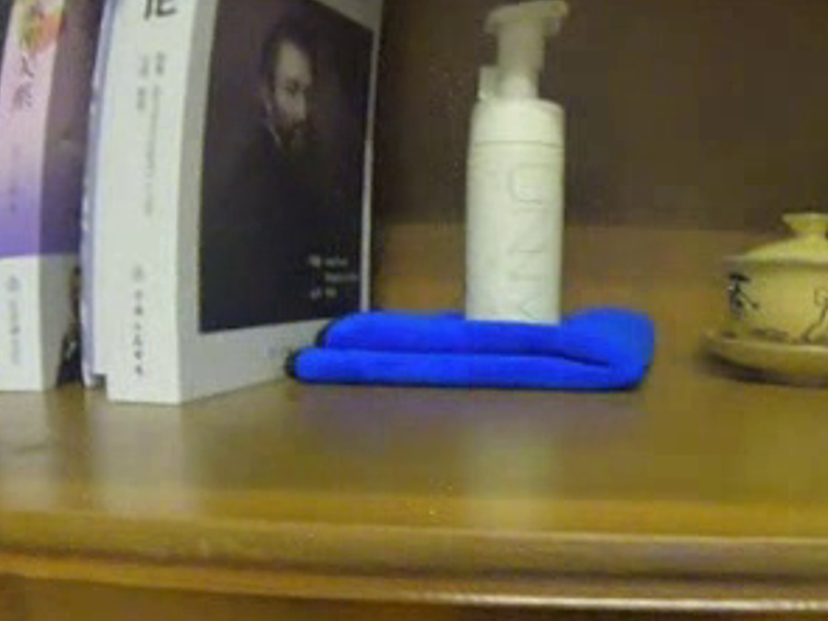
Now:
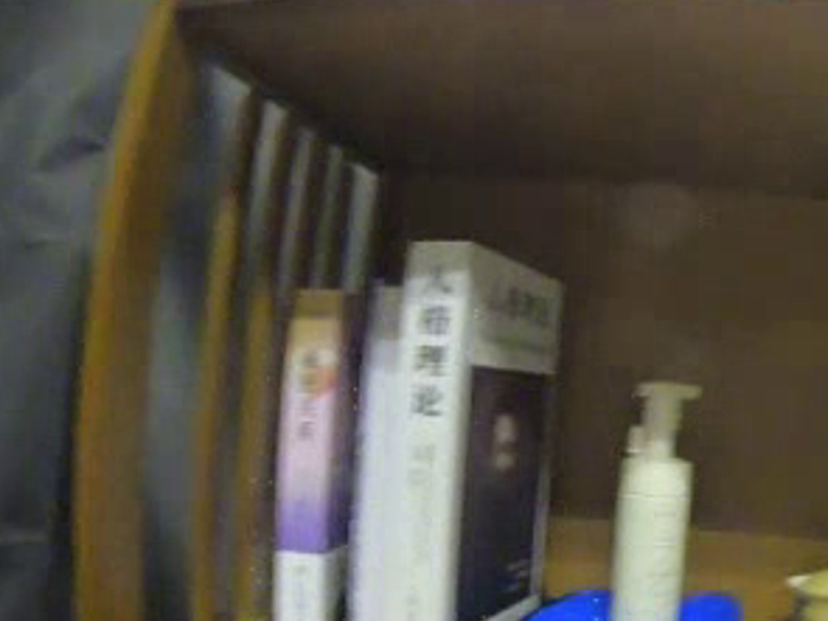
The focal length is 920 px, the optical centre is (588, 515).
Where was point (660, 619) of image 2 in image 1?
[531, 308]
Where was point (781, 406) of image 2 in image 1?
[684, 87]
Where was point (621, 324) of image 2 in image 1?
out of view
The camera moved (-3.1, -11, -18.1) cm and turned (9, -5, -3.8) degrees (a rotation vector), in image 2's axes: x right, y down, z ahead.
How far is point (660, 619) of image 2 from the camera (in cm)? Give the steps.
In image 1: (531, 308)
Lens distortion: too large to triangulate
Depth ~ 58.5 cm
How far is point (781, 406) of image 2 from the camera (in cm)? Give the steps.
In image 1: (684, 87)
Lens distortion: too large to triangulate
Depth ~ 67.3 cm
